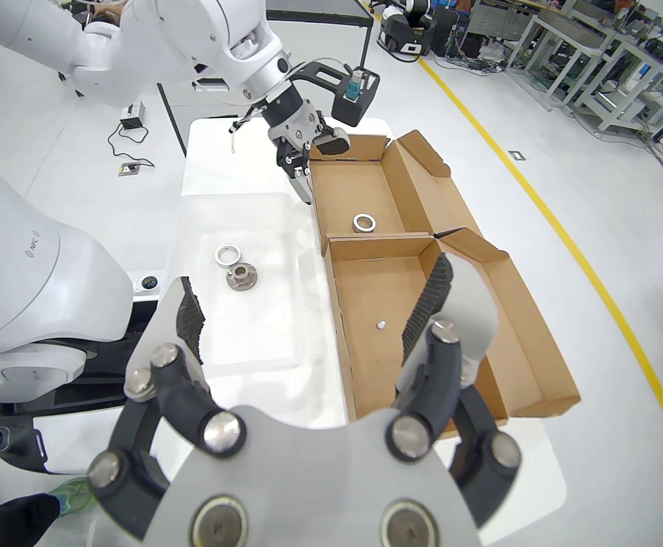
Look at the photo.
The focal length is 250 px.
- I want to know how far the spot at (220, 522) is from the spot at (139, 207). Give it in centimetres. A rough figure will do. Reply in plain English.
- Going straight from the spot at (220, 522) to the spot at (139, 207) covers 177 centimetres.
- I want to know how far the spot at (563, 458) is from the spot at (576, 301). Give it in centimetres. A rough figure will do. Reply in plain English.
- Going straight from the spot at (563, 458) to the spot at (576, 301) covers 86 centimetres.
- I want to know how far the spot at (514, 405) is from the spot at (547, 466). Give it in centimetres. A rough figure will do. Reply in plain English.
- Going straight from the spot at (514, 405) to the spot at (547, 466) covers 10 centimetres.
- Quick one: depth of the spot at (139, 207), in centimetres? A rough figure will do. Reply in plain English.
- The camera is separated from the spot at (139, 207) by 144 centimetres.
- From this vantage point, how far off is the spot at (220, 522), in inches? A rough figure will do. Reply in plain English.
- The spot at (220, 522) sits 2 inches from the camera.
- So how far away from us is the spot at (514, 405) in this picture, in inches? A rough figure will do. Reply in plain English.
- Looking through the camera, the spot at (514, 405) is about 16 inches away.
